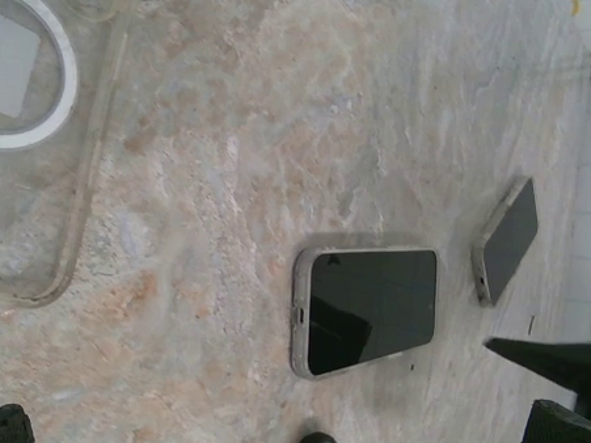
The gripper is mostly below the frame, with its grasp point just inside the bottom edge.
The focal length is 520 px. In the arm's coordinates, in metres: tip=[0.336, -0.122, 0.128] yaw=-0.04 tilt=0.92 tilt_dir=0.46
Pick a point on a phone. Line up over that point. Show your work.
Phone: at (366, 303)
Spot straight below the gripper: (11, 331)
Error right in the picture ≈ 0.207 m
Error up in the picture ≈ -0.019 m, ignoring height (the point only appears above the landing spot because of the viewpoint)
Picture right, in the arm's axes = (cos(yaw), sin(yaw)) = (cos(-0.04), sin(-0.04)) = (0.999, -0.040)
Picture up, in the arm's axes = (-sin(yaw), cos(yaw)) = (0.040, 0.999)
Move = error right × picture right + error up × picture up = 0.207 × (0.999, -0.040) + (-0.019) × (0.040, 0.999) = (0.206, -0.027) m
Target = tip + move = (0.336, -0.122) + (0.206, -0.027) = (0.542, -0.149) m
Distance to move = √(0.206² + (-0.027)²) = 0.208 m
Lined up to begin with (within 0.02 m)? 0.208 ≥ 0.02, so no
